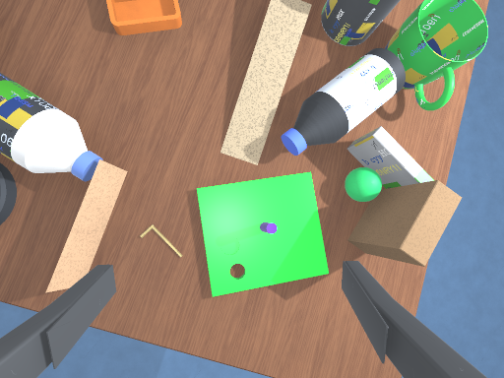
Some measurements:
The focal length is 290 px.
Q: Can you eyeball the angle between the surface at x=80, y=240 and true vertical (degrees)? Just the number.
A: 17
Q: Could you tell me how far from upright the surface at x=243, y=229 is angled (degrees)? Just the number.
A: 90
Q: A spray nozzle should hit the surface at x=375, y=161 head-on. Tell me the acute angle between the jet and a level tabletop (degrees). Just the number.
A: 0
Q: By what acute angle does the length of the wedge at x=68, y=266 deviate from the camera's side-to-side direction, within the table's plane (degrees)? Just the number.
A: 72
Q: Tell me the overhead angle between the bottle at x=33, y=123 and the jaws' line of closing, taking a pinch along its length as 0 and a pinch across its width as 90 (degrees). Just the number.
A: 33
